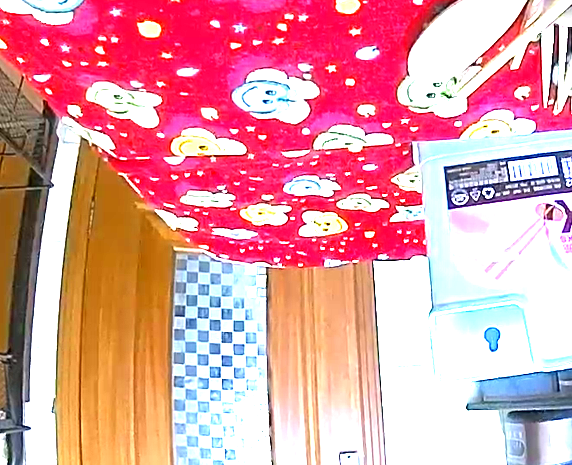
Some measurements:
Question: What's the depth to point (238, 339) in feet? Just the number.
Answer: 4.6

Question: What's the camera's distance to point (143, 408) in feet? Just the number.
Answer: 4.3

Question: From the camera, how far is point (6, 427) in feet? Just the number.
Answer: 1.1

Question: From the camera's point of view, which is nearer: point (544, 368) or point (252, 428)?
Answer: point (544, 368)

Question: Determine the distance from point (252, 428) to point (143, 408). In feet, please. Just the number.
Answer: 0.9

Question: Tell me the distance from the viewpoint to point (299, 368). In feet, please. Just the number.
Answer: 4.6

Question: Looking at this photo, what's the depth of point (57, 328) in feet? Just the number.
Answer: 4.4

